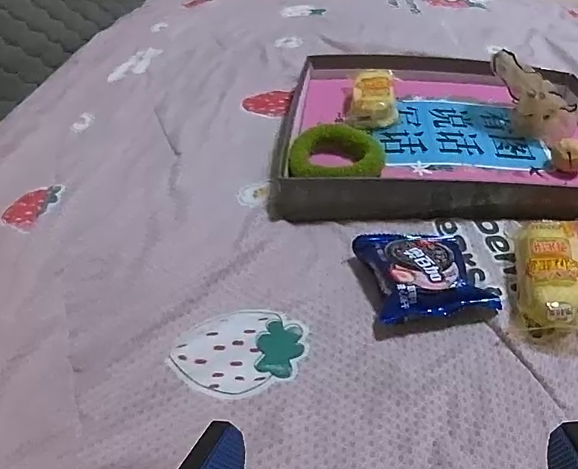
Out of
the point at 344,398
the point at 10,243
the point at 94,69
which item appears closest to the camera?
the point at 344,398

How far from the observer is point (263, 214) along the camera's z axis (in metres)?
0.338

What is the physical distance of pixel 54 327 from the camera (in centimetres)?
27.1

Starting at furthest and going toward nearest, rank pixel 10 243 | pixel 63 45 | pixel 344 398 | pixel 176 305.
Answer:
pixel 63 45
pixel 10 243
pixel 176 305
pixel 344 398

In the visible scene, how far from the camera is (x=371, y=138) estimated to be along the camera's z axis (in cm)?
36.9

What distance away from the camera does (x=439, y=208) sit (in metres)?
0.321

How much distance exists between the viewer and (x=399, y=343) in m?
0.241

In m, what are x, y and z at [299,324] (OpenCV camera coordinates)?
(0.006, 0.051, 0.257)

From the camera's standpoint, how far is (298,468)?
192 mm

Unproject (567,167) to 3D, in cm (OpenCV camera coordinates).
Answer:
(23.0, -6.4, 33.6)

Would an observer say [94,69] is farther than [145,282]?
Yes

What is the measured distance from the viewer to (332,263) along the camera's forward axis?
0.297 metres

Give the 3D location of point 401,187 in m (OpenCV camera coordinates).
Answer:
(0.078, -0.033, 0.315)

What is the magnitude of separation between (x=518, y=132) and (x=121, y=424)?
1.327 feet

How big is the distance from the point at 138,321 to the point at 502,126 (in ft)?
1.186

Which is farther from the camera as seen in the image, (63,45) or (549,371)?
(63,45)

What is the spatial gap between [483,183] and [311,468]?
0.222m

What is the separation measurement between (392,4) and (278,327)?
2.095 ft

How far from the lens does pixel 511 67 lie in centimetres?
36.6

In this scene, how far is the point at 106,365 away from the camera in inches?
9.65

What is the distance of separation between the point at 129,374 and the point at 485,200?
26.3 centimetres

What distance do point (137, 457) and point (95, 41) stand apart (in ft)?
2.245

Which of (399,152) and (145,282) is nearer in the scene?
(145,282)
